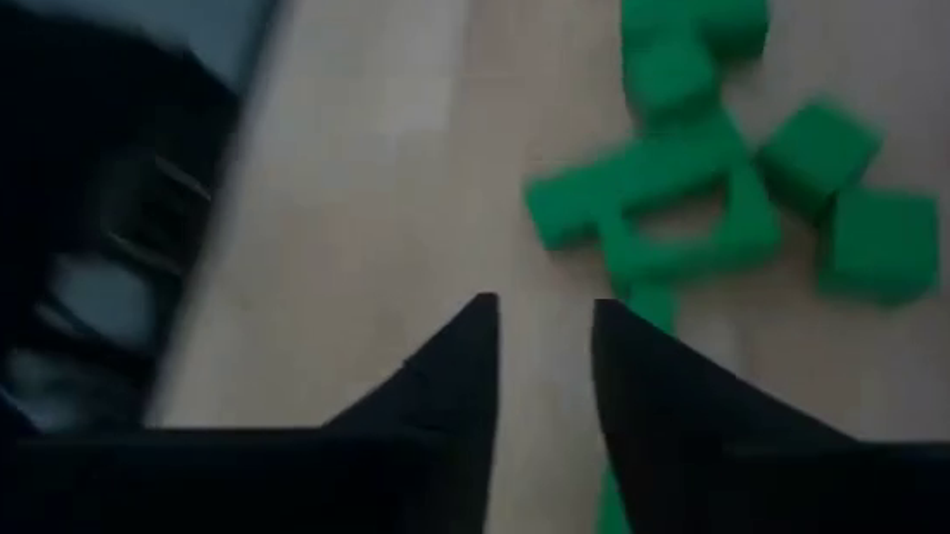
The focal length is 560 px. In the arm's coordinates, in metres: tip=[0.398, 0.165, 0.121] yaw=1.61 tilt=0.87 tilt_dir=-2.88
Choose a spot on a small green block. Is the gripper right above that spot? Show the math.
Small green block: at (669, 163)
Where the gripper would land: (598, 415)
Gap right in the picture ≈ 0.038 m
Gap up in the picture ≈ 0.093 m
Picture right, in the arm's axes = (cos(yaw), sin(yaw)) = (cos(1.61), sin(1.61)) = (-0.039, 0.999)
Picture up, in the arm's axes = (-sin(yaw), cos(yaw)) = (-0.999, -0.039)
Move = gap right * picture right + gap up * picture up = 0.038 * (-0.039, 0.999) + 0.093 * (-0.999, -0.039) = (-0.094, 0.034) m
Goal = tip + move = (0.398, 0.165) + (-0.094, 0.034) = (0.304, 0.199) m
Distance to move = sqrt((-0.094)^2 + 0.034^2) = 0.100 m
Lined up (within 0.02 m)? 0.100 >= 0.02, so no
